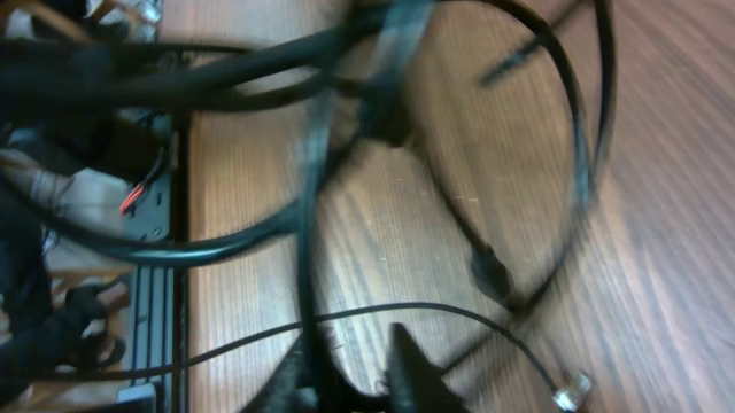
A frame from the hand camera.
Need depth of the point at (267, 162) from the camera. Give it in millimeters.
I'd estimate 371 mm.
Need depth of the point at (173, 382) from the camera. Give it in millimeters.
I'd estimate 325 mm.
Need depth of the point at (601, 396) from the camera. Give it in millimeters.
I'd estimate 207 mm.
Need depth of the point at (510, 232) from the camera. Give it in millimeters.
I'd estimate 254 mm.
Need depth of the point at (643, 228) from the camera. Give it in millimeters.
I'd estimate 221 mm.
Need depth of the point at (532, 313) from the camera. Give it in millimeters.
I'd estimate 234 mm.
